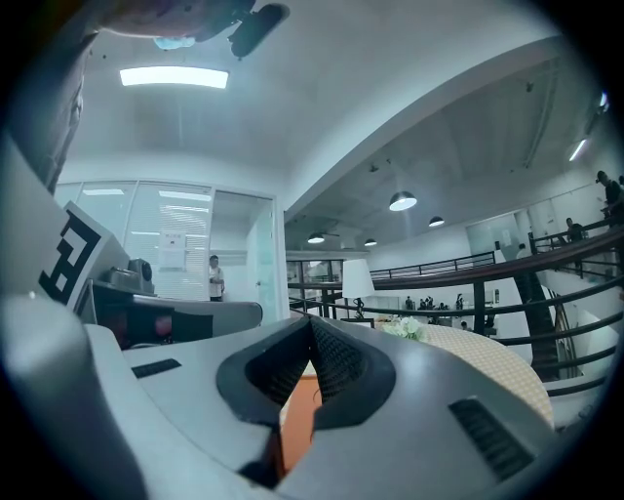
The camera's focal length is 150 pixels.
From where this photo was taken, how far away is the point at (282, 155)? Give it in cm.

230 centimeters

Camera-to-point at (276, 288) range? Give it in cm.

191 centimeters

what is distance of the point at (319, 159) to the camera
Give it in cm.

158 centimeters

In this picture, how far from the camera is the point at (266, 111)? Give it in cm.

154 centimeters

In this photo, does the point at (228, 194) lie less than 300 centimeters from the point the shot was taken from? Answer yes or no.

Yes

